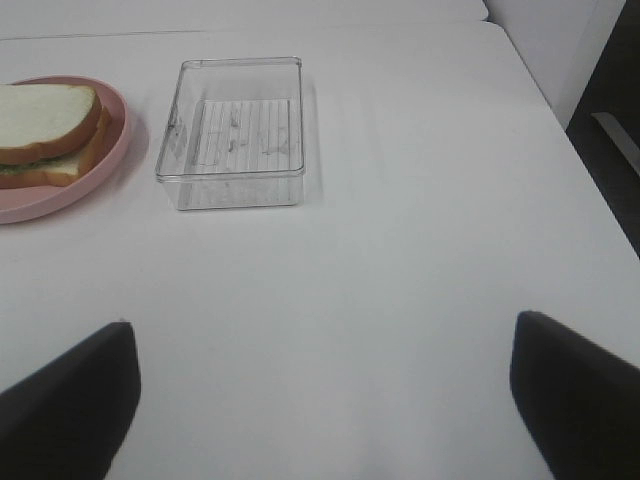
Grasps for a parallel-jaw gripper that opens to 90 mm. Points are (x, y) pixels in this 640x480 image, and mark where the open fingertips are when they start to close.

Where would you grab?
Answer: [[158, 148], [196, 130]]

